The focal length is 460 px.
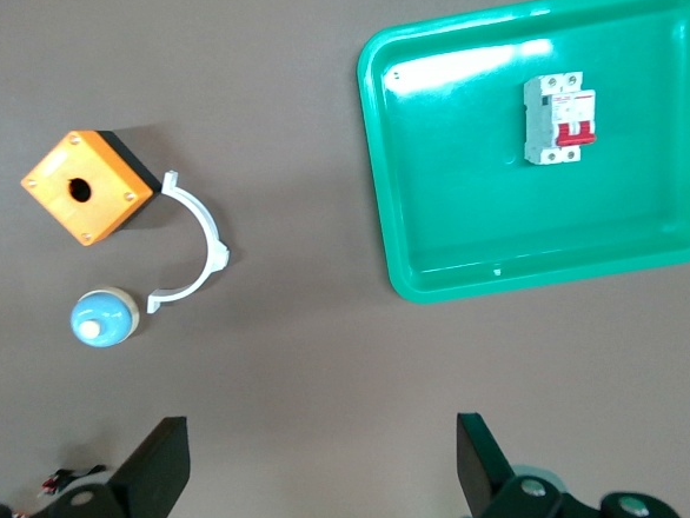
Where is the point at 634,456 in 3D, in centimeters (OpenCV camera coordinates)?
(35.4, 24.2, 54.8)

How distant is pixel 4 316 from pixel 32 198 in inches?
5.63

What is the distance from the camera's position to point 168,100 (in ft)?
1.446

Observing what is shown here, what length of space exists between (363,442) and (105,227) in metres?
0.370

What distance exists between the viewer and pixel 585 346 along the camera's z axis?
0.507 meters

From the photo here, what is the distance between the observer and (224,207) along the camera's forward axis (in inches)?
18.49

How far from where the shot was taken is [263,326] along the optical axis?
507 millimetres

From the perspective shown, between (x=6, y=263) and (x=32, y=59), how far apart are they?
213 mm

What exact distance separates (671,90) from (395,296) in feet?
1.102

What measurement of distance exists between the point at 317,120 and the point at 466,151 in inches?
5.92

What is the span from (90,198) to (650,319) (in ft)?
1.924

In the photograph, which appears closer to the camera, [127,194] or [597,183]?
[127,194]

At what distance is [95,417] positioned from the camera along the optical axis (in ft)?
1.784

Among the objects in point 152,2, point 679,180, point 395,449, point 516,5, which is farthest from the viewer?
point 395,449

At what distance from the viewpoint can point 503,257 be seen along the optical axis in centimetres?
47.8

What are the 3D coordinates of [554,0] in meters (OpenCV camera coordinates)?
(0.179, -0.222, 0.383)

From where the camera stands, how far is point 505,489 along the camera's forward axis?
10.6 centimetres

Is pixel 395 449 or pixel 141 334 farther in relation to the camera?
pixel 395 449

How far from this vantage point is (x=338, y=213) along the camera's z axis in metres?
0.470

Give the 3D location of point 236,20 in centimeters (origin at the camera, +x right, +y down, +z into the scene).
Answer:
(-10.1, -22.1, 41.9)

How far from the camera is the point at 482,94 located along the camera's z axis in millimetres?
434

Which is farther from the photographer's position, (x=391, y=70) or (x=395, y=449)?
(x=395, y=449)

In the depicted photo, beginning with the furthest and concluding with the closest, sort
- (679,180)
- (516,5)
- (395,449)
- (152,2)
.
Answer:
(395,449) > (679,180) > (152,2) > (516,5)
